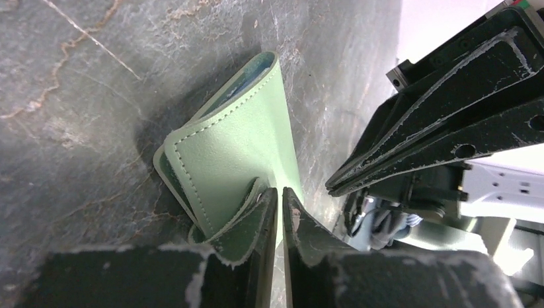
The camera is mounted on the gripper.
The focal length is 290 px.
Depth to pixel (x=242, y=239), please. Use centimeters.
That's 8.0 cm.
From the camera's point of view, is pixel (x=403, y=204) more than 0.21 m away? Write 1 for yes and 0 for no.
1
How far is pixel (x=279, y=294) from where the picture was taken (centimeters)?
Roughly 24.3 cm from the viewpoint.
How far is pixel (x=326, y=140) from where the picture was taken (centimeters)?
Maybe 27.0 cm.
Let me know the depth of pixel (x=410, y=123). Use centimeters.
Estimated at 15.4 cm.
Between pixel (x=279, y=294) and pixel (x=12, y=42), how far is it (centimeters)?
Roughly 24.0 cm in a straight line.
